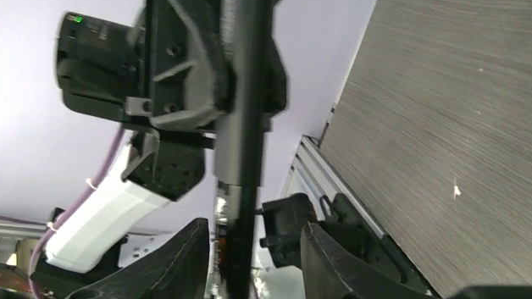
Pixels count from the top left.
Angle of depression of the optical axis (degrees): 18
